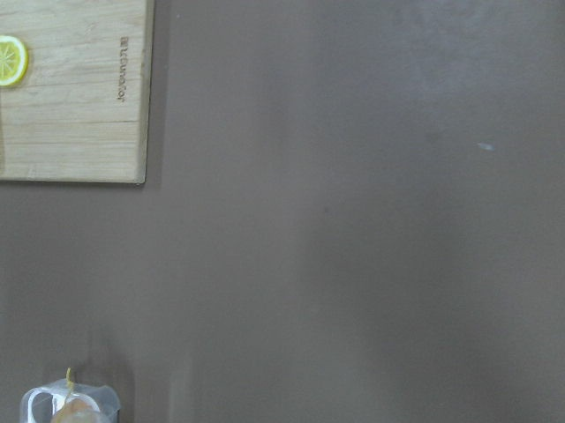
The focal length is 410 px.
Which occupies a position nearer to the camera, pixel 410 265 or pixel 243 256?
pixel 410 265

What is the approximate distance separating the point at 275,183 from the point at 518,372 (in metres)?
0.26

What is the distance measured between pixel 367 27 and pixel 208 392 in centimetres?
38.2

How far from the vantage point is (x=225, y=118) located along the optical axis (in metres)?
0.41

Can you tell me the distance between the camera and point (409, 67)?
357 mm

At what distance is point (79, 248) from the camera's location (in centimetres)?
46.5

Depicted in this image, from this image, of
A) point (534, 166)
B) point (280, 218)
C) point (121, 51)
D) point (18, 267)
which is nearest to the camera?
point (534, 166)

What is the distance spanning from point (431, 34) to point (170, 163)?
27.7 centimetres

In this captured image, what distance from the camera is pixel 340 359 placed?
37.0 cm

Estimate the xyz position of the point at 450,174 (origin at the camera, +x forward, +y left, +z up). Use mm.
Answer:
(344, -141, 31)

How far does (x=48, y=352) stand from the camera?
47.5 centimetres

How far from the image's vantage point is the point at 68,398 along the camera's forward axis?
0.42m

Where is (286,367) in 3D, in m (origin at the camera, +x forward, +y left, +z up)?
(0.385, -0.003, -0.149)

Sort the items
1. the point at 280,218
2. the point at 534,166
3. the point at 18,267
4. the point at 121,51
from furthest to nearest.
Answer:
the point at 18,267, the point at 121,51, the point at 280,218, the point at 534,166

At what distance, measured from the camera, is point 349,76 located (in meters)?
0.37

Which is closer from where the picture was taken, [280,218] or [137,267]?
[280,218]

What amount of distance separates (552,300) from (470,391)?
9.8cm

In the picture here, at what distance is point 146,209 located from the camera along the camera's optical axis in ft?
1.44

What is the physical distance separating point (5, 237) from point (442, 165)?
1.665 feet

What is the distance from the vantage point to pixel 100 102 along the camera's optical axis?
439mm

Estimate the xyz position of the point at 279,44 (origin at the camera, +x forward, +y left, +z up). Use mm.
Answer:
(396, 4, 161)

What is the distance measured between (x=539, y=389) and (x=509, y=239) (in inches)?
4.73

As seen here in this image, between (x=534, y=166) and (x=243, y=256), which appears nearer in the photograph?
(x=534, y=166)
